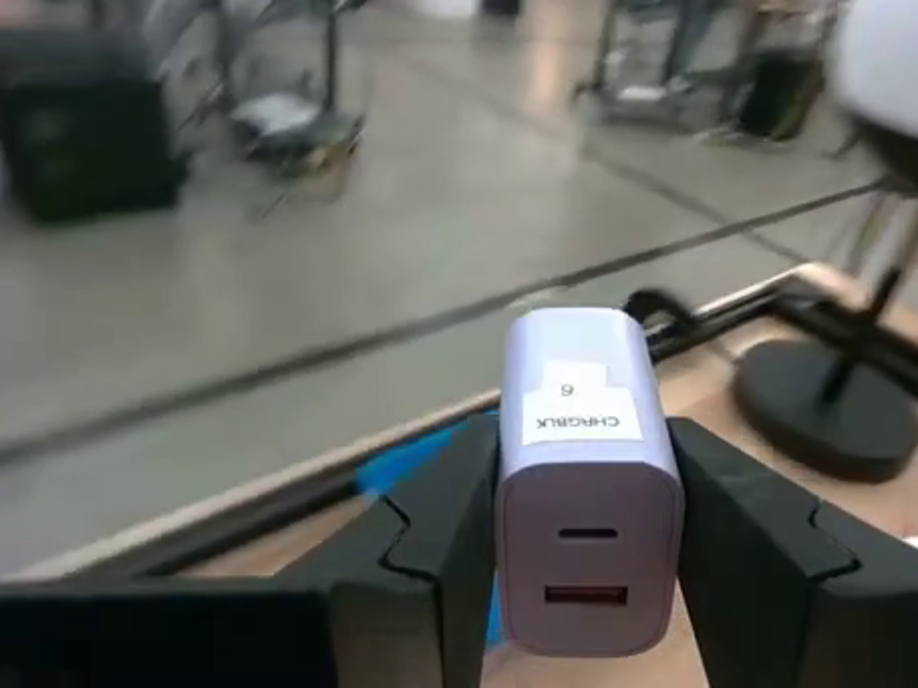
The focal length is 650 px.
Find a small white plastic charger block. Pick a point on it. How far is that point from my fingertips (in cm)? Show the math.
Where the fingertips would meet: at (581, 446), depth ≈ 11.0 cm
Small white plastic charger block: at (572, 477), depth ≈ 8.6 cm
Forward = object depth - fingertip depth = 8.6 - 11.0 = -2.4 cm
Right of the fingertips ≈ -0.3 cm
Down from the fingertips ≈ 0.0 cm
Distance = √(forward² + right² + down²) = √((-2.4)² + (-0.3)² + 0.0²) = 2.4 cm
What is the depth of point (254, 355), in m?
1.750
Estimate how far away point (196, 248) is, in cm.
215.2
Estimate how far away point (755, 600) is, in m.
0.071
